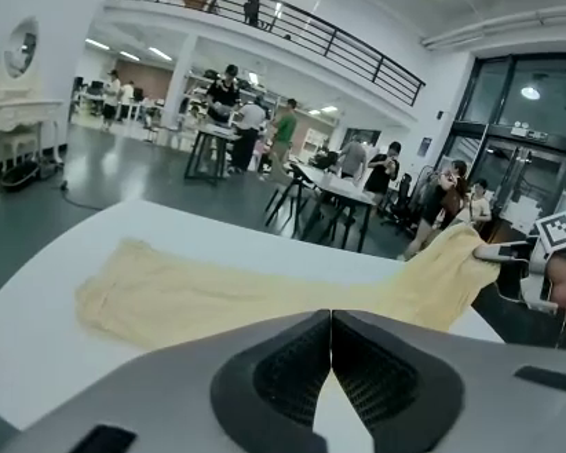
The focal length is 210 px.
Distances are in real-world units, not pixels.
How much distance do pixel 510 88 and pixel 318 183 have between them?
4.587 m

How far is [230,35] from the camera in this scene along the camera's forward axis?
129.86 inches

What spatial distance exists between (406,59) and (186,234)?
6.238 meters

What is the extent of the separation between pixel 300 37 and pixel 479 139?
14.403ft

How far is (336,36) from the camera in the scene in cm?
347.1

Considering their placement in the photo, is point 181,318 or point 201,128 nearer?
point 181,318

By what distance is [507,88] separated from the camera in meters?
2.030

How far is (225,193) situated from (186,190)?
1.729 feet

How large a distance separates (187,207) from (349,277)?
212.8cm

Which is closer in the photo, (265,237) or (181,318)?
(181,318)

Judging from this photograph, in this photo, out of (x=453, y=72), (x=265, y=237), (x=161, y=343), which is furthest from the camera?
(x=453, y=72)

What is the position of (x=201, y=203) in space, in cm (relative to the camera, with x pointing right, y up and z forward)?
(-96.5, 26.5, 246.1)

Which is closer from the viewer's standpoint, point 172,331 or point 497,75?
point 172,331

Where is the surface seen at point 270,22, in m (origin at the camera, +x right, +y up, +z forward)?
(-0.512, 4.363, 3.400)

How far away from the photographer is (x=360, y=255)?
2.334 ft

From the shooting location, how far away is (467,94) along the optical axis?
2947 millimetres

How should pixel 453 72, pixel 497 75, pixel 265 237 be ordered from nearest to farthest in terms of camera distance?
pixel 265 237 < pixel 497 75 < pixel 453 72

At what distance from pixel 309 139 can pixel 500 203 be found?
19.582ft

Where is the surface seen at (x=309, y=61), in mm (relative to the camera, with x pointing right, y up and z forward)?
(398, 3464, 3604)

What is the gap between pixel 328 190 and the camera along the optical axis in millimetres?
1722

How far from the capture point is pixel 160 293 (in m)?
0.347

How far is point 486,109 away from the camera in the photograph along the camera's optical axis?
8.458 feet

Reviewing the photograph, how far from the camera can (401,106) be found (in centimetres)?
402.0
